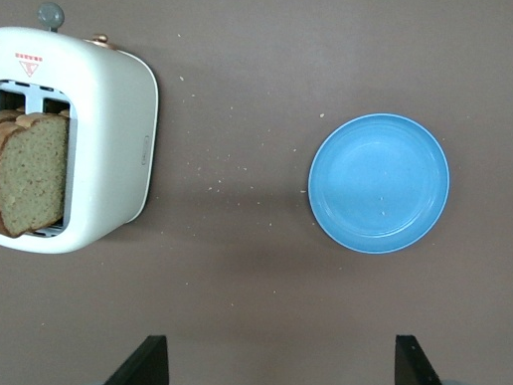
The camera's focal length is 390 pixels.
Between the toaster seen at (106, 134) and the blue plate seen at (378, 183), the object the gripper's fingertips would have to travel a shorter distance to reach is the toaster.
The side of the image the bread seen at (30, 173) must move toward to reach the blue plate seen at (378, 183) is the right.
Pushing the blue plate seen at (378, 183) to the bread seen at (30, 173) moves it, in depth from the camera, closer
